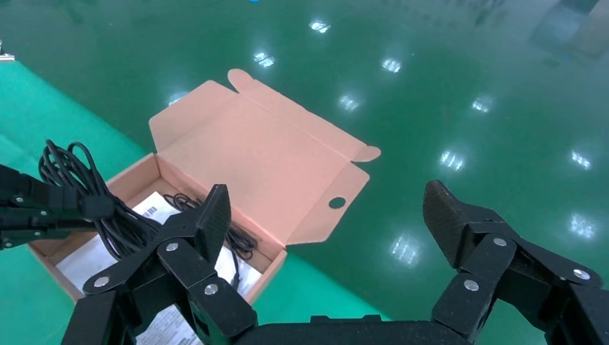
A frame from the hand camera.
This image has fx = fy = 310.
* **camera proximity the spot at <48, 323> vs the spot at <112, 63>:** spot at <48, 323>
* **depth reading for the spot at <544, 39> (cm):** 72.2
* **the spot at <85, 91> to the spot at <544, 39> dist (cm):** 96.7
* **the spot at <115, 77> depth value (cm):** 55.1
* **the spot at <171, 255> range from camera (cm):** 9.8
